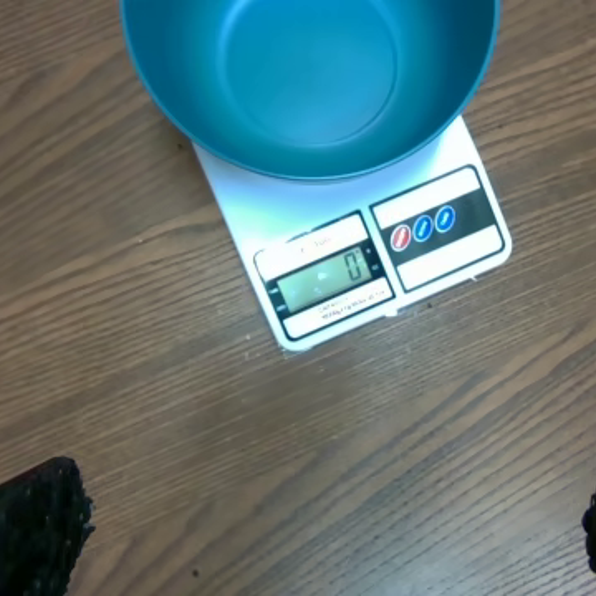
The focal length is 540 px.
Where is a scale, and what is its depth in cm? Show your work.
Location: (365, 242)
Edges: (240, 253), (478, 158)
Size in the image = √((478 − 240)² + (253 − 158)²) = 256 px
True size ≈ 15.1 cm
Depth = focal length × true size ÷ size in the image = 540 × 15.1 ÷ 256 = 31.9 cm
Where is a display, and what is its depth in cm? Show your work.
Location: (308, 287)
Edges: (284, 296), (366, 262)
Size in the image = √((366 − 284)² + (296 − 262)²) = 89 px
True size ≈ 5.2 cm
Depth = focal length × true size ÷ size in the image = 540 × 5.2 ÷ 89 = 31.6 cm
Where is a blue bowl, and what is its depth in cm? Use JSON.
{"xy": [312, 88], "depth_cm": 31.1}
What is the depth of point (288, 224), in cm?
30.9
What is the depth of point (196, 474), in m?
0.320
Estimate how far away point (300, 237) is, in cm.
31.0
